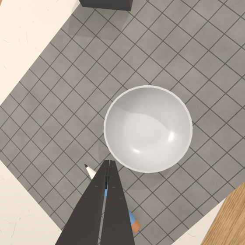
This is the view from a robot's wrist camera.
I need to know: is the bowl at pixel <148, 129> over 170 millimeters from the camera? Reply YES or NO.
YES

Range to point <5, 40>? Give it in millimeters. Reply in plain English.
Point <5, 40> has a depth from the camera of 279 millimeters.

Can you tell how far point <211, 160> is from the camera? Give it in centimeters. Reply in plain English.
The distance between the lens and point <211, 160> is 22.0 centimeters.

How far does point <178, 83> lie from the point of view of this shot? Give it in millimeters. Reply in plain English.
Looking through the camera, point <178, 83> is about 227 millimeters away.

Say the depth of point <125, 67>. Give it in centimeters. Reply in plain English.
The z-distance from the camera to point <125, 67> is 24.1 centimeters.

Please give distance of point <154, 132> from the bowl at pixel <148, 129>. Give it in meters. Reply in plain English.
Measured point to point, point <154, 132> and the bowl at pixel <148, 129> are 0.011 meters apart.

